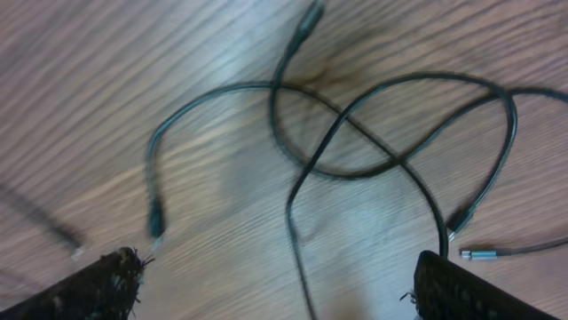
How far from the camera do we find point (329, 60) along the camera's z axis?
0.209 metres

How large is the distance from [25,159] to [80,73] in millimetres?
100

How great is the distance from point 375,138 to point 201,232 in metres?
0.179

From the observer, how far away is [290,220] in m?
0.266

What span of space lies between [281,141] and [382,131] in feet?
0.266

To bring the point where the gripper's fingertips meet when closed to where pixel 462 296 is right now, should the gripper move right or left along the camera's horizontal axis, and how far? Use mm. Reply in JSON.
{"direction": "right", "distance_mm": 47}

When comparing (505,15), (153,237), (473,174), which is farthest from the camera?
(153,237)

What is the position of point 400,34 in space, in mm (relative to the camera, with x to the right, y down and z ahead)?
(83, -87, 200)

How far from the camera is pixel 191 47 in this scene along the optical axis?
0.680 ft

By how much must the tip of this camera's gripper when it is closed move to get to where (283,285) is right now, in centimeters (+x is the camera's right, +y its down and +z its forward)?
(0.2, 9.7, 20.4)

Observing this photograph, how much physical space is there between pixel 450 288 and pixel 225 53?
0.631ft

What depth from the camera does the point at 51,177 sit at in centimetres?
25.4

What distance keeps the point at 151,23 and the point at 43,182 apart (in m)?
0.178

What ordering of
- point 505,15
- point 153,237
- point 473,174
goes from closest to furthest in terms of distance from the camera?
point 505,15, point 473,174, point 153,237

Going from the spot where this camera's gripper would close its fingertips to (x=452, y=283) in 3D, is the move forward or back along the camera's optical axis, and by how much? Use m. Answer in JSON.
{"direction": "back", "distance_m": 0.018}

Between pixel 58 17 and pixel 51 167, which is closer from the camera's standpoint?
pixel 58 17

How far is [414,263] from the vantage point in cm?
28.3

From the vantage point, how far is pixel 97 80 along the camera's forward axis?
21.8 centimetres

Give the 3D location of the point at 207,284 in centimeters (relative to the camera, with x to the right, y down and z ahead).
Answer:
(-7.8, 13.1, 30.0)

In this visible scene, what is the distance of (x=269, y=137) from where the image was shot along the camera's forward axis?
9.18 inches

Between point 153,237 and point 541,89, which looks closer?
point 541,89

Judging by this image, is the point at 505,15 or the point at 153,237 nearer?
the point at 505,15

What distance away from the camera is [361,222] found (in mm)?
265

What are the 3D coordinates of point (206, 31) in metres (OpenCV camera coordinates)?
(-0.053, -0.090, 0.203)

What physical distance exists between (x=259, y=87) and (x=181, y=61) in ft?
0.197

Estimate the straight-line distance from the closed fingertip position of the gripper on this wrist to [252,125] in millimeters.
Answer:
150

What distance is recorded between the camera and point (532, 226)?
0.262m
